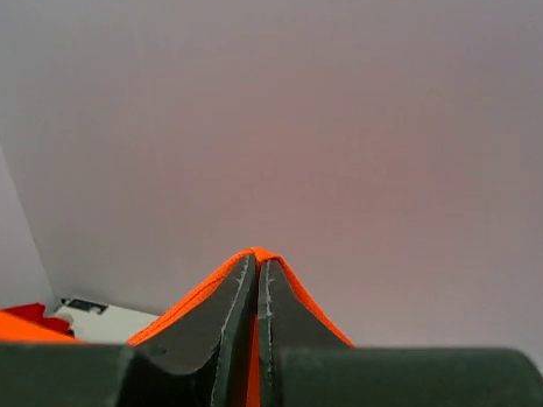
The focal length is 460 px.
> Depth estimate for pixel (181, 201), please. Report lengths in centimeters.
89.9
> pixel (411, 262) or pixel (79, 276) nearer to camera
pixel (411, 262)
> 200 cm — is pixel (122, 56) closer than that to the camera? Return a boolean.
True
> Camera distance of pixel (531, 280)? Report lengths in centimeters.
71.5
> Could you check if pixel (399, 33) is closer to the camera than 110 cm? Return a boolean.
True
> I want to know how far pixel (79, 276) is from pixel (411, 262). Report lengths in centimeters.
78.8
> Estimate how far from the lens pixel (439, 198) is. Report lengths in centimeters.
71.1
